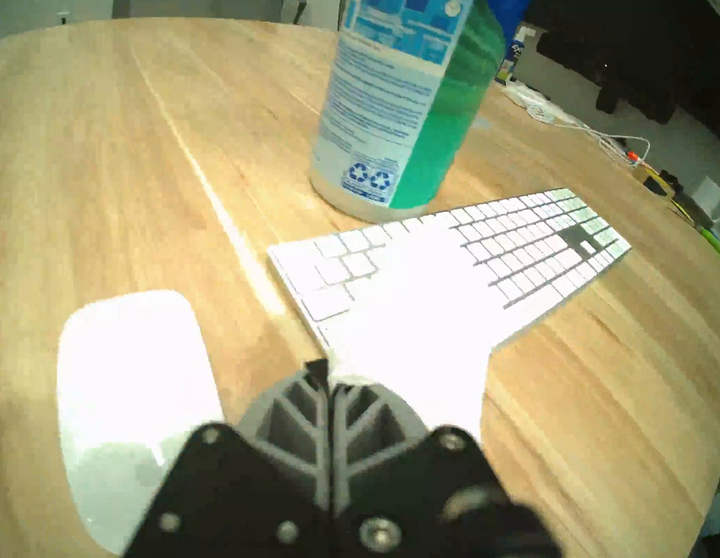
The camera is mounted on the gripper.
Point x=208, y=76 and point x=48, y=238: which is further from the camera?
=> point x=208, y=76
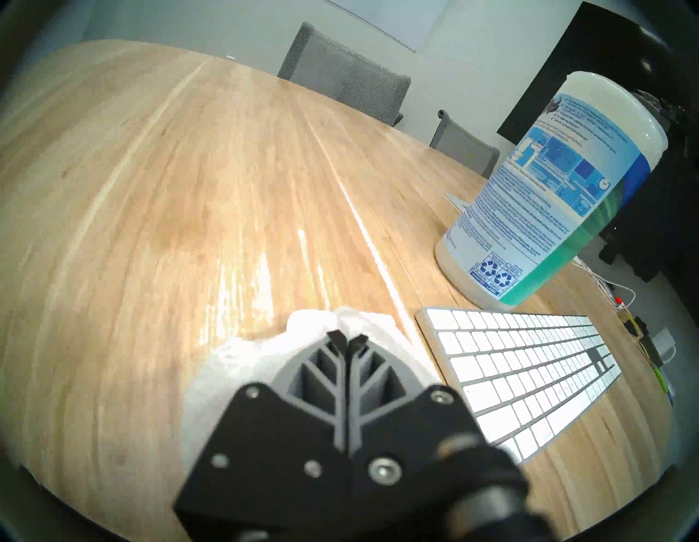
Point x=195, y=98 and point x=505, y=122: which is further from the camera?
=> point x=505, y=122
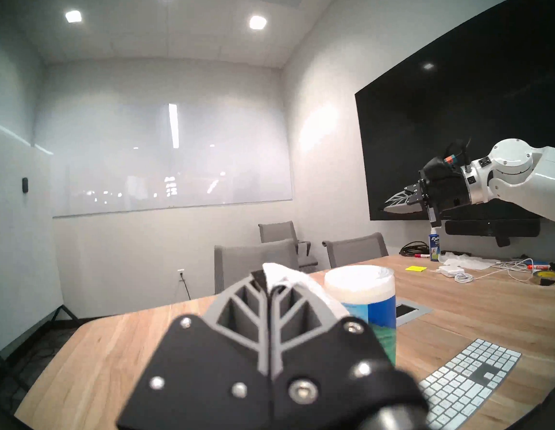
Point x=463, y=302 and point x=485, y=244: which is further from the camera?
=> point x=485, y=244
